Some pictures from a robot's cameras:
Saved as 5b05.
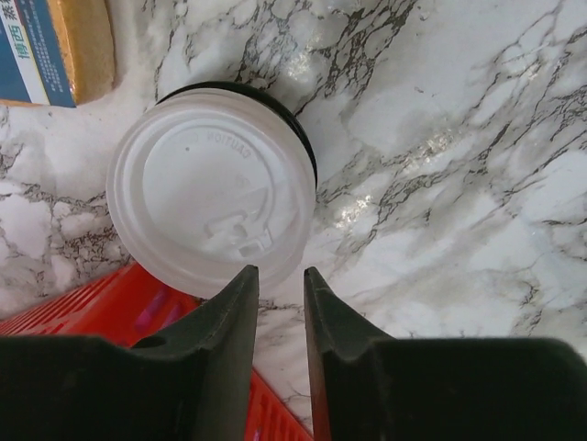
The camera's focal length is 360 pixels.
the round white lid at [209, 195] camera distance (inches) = 6.8
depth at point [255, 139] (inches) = 5.9
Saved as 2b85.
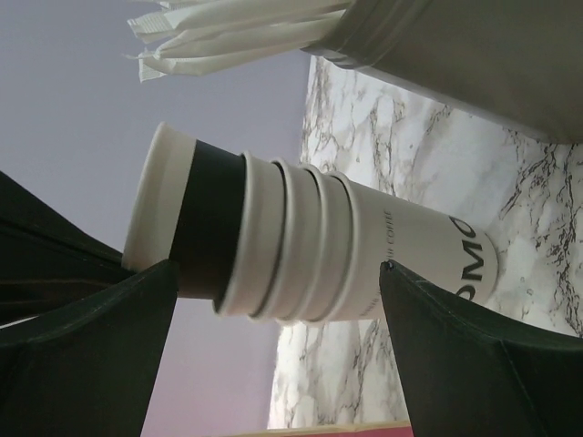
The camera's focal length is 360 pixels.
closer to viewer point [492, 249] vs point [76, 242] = point [76, 242]
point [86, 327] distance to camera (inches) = 3.3
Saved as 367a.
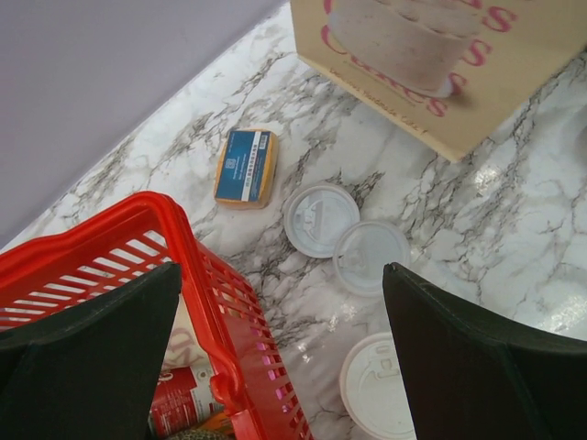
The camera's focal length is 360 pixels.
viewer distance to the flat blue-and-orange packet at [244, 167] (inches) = 18.9
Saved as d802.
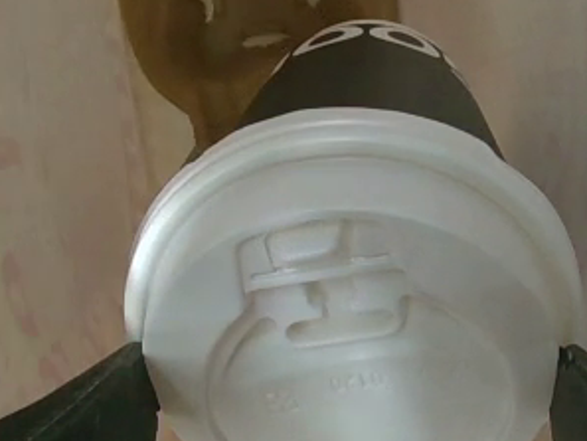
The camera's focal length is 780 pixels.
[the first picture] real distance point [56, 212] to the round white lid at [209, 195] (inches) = 5.5
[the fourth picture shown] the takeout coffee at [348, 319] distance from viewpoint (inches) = 5.2
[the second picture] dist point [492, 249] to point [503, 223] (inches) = 0.7
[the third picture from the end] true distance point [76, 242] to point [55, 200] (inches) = 14.3
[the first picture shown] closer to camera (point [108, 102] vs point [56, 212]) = point [108, 102]
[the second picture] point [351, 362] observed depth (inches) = 13.7
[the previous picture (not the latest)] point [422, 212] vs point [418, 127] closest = point [418, 127]
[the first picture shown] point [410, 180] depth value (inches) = 7.4
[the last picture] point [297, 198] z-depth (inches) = 4.9
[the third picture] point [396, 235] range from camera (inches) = 16.5
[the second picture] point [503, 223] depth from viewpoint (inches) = 8.8
